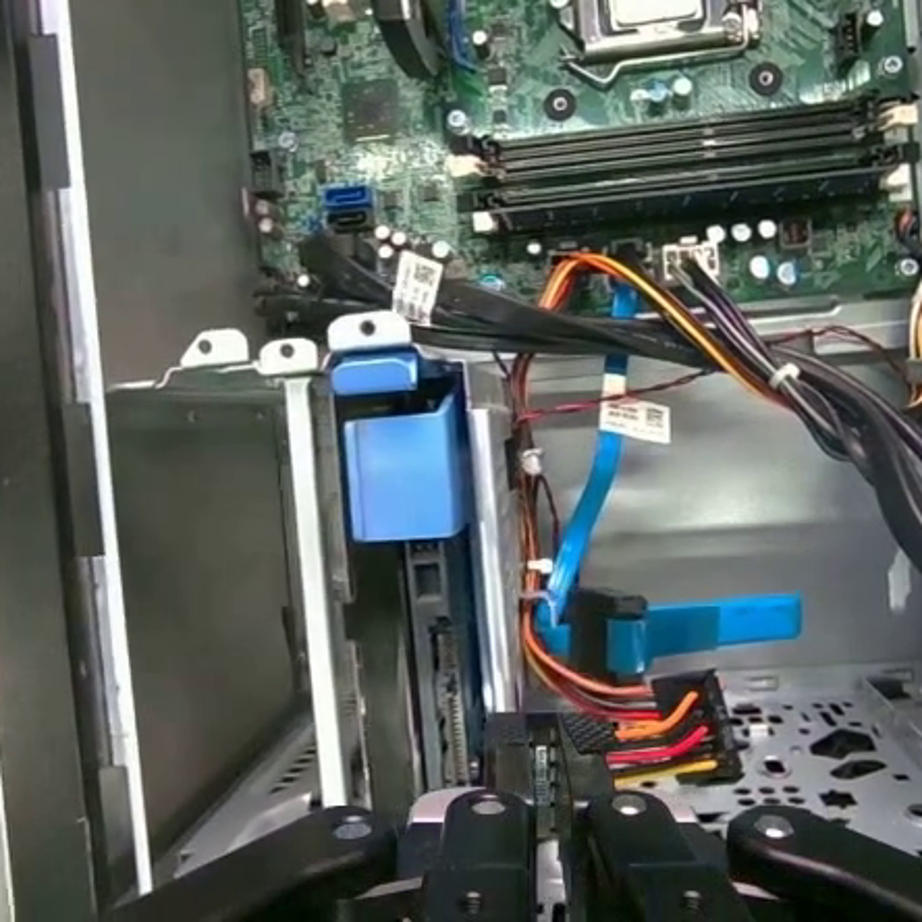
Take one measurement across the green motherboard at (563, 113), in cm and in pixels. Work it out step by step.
Physical size ≈ 24.2 cm
Endpoints: (250, 113), (914, 113)
Size in pixels = 914 - 250 = 664 px
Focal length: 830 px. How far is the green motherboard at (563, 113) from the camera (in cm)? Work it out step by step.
Depth = focal length * physical size / size in pixels = 830 * 24.2 / 664 = 30.2 cm
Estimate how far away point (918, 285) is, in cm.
28.5
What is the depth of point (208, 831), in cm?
20.7
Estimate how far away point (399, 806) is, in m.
0.18
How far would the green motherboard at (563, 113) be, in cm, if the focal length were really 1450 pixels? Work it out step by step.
Depth = focal length * physical size / size in pixels = 1450 * 24.2 / 664 = 52.8 cm
